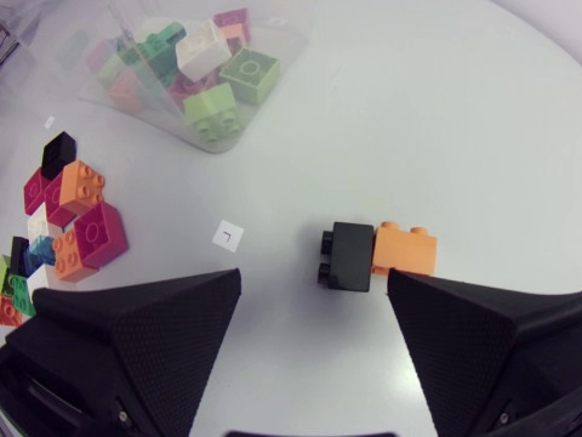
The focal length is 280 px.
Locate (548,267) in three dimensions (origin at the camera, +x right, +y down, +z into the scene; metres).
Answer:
(0.190, 0.041, 0.136)

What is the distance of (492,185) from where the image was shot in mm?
157

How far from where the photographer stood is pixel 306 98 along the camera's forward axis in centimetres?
18.6

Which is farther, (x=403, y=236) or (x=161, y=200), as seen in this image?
(x=161, y=200)

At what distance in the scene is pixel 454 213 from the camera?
15.5 centimetres

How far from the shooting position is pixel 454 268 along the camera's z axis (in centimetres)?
14.5

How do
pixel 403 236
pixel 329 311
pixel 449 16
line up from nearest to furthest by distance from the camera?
1. pixel 403 236
2. pixel 329 311
3. pixel 449 16

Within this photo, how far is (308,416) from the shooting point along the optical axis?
0.129 m

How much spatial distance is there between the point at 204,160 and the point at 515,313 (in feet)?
0.598

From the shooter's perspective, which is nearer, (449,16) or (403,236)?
(403,236)

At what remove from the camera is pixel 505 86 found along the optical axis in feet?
0.595

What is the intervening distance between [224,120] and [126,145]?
0.101 meters

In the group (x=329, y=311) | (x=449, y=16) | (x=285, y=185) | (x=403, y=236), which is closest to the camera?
(x=403, y=236)

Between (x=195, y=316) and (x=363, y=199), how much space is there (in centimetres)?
12.0

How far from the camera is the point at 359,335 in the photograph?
0.141 meters

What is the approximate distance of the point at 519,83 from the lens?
0.598 feet

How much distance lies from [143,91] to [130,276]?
0.115 m

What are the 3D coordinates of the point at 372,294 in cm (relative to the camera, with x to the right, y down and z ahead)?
(4.5, 4.3, 14.6)

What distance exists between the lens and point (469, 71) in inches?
7.39

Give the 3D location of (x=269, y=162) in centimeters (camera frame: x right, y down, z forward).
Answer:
(-1.4, -3.6, 17.3)

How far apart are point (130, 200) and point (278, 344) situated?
0.139 meters

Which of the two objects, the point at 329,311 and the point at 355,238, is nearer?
the point at 355,238

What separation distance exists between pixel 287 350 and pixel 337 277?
0.057 meters
